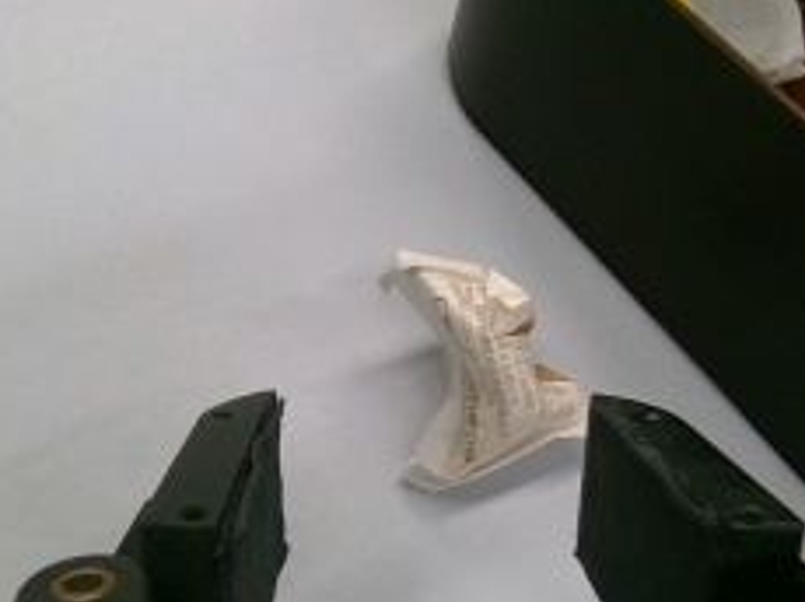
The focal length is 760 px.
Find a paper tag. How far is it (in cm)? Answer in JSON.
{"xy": [512, 407], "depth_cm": 14.8}
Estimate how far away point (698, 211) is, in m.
0.16
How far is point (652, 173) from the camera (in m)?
0.16
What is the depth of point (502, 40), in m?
0.18
